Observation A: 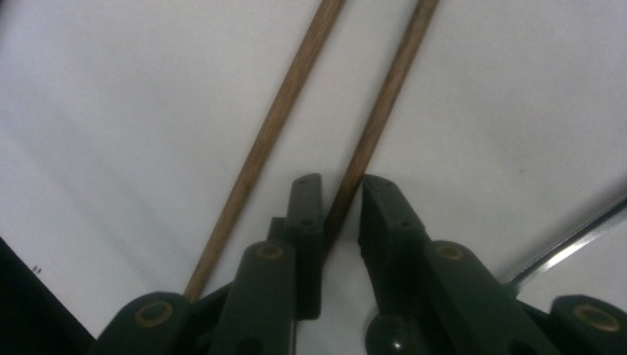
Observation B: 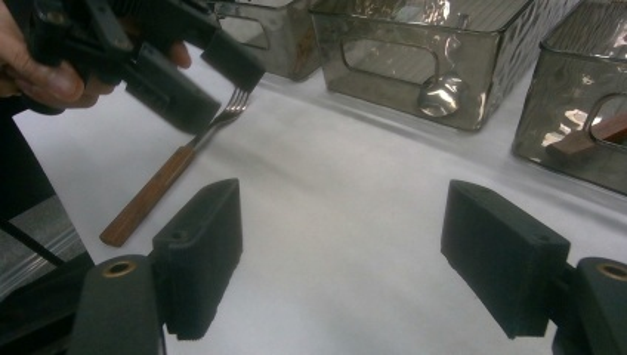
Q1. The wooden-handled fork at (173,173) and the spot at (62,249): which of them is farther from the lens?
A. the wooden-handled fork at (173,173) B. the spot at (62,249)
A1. B

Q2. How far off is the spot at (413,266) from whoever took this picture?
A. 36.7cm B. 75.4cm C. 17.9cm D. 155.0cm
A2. C

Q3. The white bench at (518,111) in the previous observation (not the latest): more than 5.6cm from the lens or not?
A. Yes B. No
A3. A

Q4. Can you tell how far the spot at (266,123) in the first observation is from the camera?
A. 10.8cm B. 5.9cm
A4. A

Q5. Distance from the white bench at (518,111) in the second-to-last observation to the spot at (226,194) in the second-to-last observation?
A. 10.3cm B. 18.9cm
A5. A

